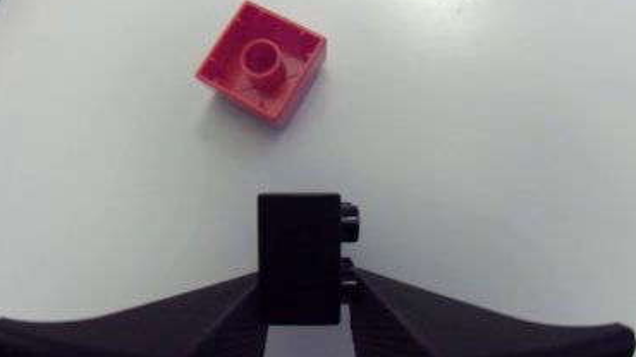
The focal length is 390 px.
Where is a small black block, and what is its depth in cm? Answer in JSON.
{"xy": [299, 241], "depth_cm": 9.5}
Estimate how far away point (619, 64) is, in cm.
13.7
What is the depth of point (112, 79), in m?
0.145
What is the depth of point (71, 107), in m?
0.146
